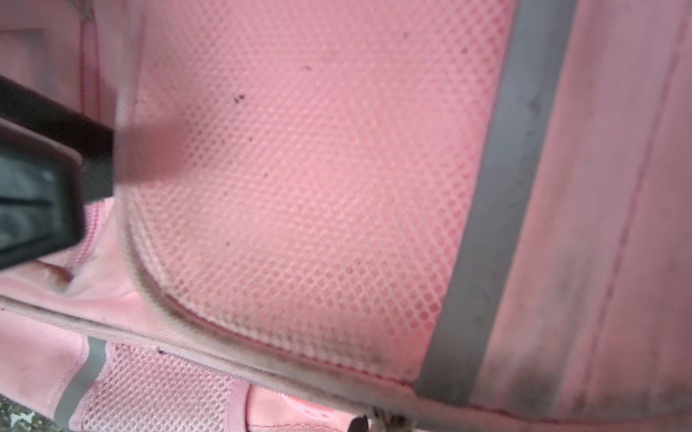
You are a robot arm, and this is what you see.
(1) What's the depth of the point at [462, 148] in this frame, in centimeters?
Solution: About 6.4cm from the camera.
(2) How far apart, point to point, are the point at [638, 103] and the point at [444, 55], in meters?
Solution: Around 0.038m.
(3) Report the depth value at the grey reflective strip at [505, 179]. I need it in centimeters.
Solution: Estimated at 6.2cm.
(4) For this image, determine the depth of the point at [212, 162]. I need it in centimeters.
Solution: It's about 8.1cm away.
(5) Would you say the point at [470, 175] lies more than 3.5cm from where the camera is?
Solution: yes
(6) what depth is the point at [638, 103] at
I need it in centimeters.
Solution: About 6.0cm.
